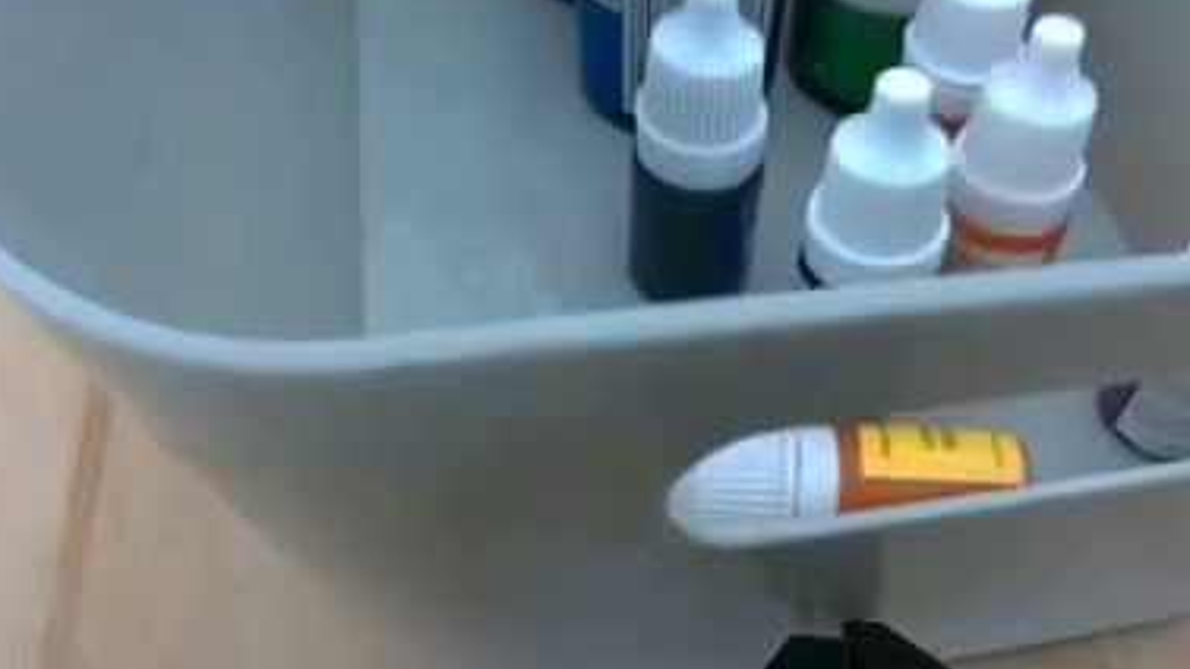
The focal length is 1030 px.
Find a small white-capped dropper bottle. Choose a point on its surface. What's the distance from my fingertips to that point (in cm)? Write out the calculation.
Where the fingertips would meet: pixel (843, 658), depth ≈ 10.9 cm
Small white-capped dropper bottle: pixel (1024, 149), depth ≈ 12.9 cm
Ahead = object depth - fingertip depth = 12.9 - 10.9 = 2.0 cm
Right of the fingertips ≈ 2.5 cm
Down from the fingertips ≈ -6.1 cm
Distance = sqrt(ahead^2 + right^2 + down^2) = sqrt(2.0^2 + 2.5^2 + (-6.1)^2) = 6.9 cm
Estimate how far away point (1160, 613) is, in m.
0.13
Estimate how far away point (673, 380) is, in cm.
6.4
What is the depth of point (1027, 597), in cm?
11.7
